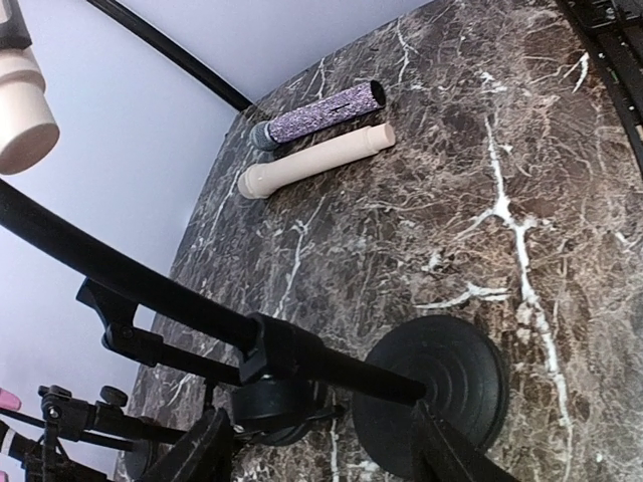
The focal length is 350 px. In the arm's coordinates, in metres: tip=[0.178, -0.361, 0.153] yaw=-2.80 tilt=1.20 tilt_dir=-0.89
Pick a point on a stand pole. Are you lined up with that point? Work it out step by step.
Stand pole: pixel (332, 367)
Spot straight below the gripper: (462, 433)
Gap right in the picture ≈ -0.020 m
Gap up in the picture ≈ 0.030 m
Picture right, in the arm's axes = (cos(yaw), sin(yaw)) = (cos(-2.80), sin(-2.80)) = (-0.942, -0.335)
Picture up, in the arm's axes = (-sin(yaw), cos(yaw)) = (0.335, -0.942)
Move = gap right · picture right + gap up · picture up = -0.020 · (-0.942, -0.335) + 0.030 · (0.335, -0.942) = (0.029, -0.022) m
Target = tip + move = (0.178, -0.361) + (0.029, -0.022) = (0.207, -0.383) m
Distance to move = √(0.029² + (-0.022)²) = 0.036 m
Lined up (within 0.02 m)? 0.036 ≥ 0.02, so no
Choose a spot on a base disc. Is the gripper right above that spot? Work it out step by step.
Base disc: pixel (447, 392)
Spot straight below the gripper: (462, 433)
Gap right in the picture ≈ -0.005 m
Gap up in the picture ≈ 0.027 m
Picture right, in the arm's axes = (cos(yaw), sin(yaw)) = (cos(-2.80), sin(-2.80)) = (-0.942, -0.335)
Picture up, in the arm's axes = (-sin(yaw), cos(yaw)) = (0.335, -0.942)
Move = gap right · picture right + gap up · picture up = -0.005 · (-0.942, -0.335) + 0.027 · (0.335, -0.942) = (0.014, -0.024) m
Target = tip + move = (0.178, -0.361) + (0.014, -0.024) = (0.192, -0.385) m
Distance to move = √(0.014² + (-0.024)²) = 0.028 m
Lined up (within 0.02 m)? 0.028 ≥ 0.02, so no
